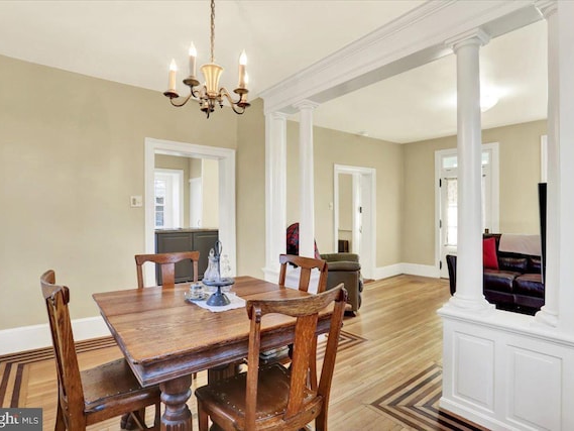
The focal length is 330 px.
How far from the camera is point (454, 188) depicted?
240 inches

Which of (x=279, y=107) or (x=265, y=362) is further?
(x=279, y=107)

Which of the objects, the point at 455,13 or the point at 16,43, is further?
the point at 16,43

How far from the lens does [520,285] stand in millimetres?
3590

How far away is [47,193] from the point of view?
3220 millimetres

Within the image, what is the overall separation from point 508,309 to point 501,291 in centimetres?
26

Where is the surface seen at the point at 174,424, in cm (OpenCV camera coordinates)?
(-45, 84, 134)

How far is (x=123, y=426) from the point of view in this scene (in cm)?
194

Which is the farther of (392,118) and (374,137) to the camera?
(374,137)

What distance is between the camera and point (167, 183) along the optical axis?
27.8 ft

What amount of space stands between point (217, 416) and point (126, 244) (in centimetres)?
274

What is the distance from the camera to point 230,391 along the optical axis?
1467 mm

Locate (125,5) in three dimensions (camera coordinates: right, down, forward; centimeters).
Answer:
(-110, -144, 228)

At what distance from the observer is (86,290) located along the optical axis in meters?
3.41

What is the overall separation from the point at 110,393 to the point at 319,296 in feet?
3.39

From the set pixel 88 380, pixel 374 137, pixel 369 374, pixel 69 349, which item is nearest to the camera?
pixel 69 349

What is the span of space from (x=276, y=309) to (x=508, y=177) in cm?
564

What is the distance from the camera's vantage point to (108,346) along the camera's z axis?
3.22 m

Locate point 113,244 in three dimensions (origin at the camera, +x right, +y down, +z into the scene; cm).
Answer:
(-185, 31, 356)

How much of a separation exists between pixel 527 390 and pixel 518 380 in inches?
2.3

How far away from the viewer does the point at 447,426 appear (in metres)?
1.97

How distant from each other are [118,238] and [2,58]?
191 centimetres

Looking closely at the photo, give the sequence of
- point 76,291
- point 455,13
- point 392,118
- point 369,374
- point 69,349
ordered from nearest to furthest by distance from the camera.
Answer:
point 69,349 → point 455,13 → point 369,374 → point 76,291 → point 392,118
